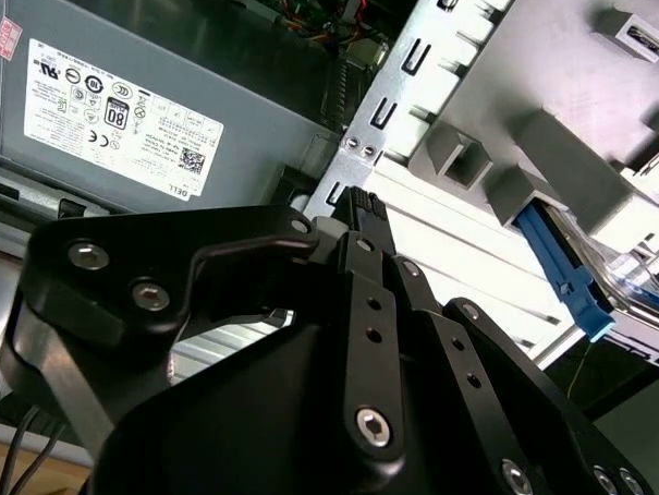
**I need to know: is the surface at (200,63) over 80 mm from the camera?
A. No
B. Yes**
B

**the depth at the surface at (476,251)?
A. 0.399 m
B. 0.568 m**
A

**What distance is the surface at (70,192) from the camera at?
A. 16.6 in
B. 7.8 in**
B

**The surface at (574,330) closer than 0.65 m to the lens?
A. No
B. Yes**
B

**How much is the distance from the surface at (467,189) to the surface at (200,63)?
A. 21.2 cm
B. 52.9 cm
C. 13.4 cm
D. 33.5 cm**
A

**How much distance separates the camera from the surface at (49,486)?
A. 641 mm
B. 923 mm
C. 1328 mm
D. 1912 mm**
B

